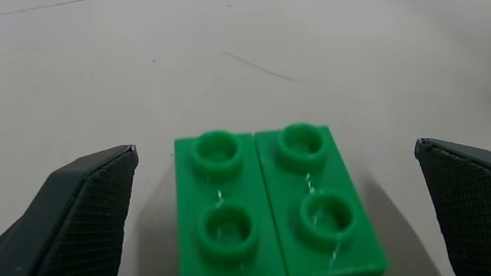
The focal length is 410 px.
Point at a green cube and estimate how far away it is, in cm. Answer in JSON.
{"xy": [336, 263], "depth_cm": 7.0}
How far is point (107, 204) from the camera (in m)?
0.083
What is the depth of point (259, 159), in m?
0.088
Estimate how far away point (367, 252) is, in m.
0.071
